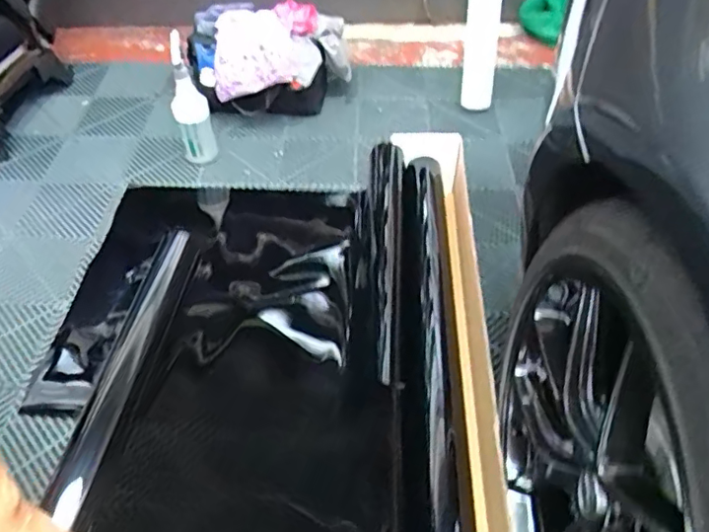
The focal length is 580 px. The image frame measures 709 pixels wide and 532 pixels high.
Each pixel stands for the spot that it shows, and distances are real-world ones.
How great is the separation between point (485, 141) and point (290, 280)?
0.800 metres

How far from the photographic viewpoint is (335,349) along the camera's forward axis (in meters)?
1.792

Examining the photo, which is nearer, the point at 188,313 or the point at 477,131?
the point at 477,131

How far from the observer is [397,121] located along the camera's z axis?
5.167 feet

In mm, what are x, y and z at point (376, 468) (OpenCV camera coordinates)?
(38, 359, 1017)

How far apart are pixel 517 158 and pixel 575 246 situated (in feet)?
2.795

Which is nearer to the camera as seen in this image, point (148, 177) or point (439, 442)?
point (439, 442)

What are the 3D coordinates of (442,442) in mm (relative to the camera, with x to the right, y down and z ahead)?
(151, 304, 989)

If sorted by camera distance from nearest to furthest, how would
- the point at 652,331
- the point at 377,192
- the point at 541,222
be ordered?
the point at 652,331 → the point at 541,222 → the point at 377,192

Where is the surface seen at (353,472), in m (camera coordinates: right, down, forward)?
(-0.002, 0.369, 1.025)

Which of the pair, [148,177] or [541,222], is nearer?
[541,222]

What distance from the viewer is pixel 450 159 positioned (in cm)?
130.9

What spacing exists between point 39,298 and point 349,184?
735 mm

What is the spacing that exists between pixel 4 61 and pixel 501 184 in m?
1.254

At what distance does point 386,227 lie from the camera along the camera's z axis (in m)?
1.418

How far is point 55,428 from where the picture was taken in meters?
1.002

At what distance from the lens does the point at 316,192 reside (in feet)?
4.642

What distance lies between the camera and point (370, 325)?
1.693 metres

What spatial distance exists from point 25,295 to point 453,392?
89.1 cm

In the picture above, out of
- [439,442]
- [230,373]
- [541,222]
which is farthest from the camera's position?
[230,373]

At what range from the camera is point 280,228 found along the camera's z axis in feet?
7.480

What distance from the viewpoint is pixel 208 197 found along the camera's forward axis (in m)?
1.516

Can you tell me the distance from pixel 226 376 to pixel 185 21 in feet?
3.585
